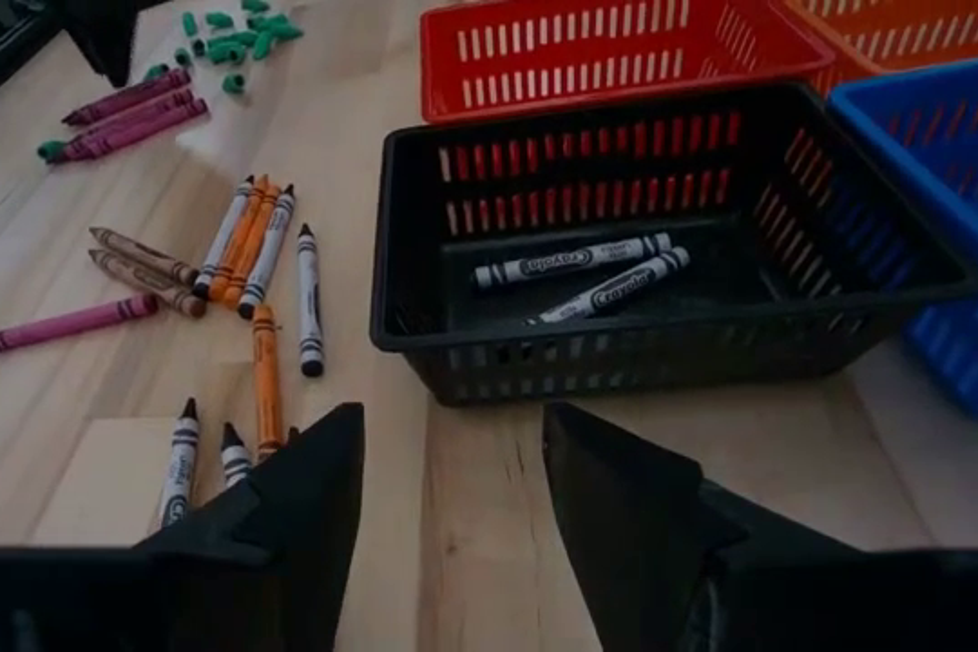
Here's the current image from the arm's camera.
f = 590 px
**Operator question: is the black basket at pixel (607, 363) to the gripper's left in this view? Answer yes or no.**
No.

